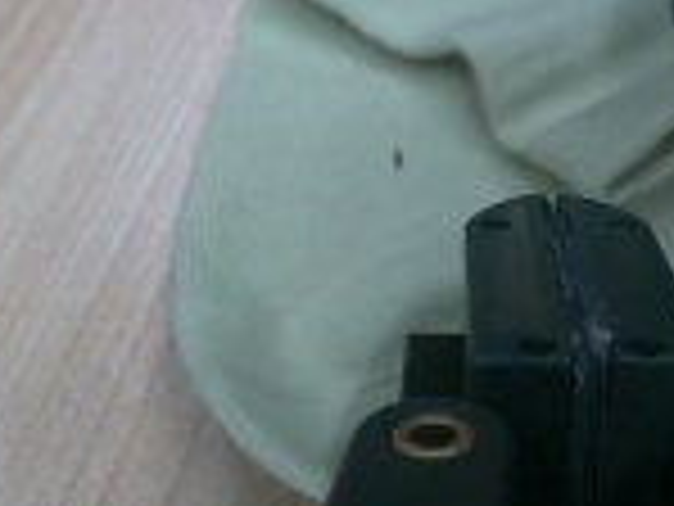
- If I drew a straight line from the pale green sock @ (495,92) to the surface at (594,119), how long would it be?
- Roughly 0.015 meters
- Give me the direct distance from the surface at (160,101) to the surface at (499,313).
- Roughly 0.084 meters
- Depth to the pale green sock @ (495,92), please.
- Roughly 0.139 meters
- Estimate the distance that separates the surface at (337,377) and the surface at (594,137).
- Roughly 0.053 meters
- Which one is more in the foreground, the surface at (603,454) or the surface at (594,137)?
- The surface at (603,454)
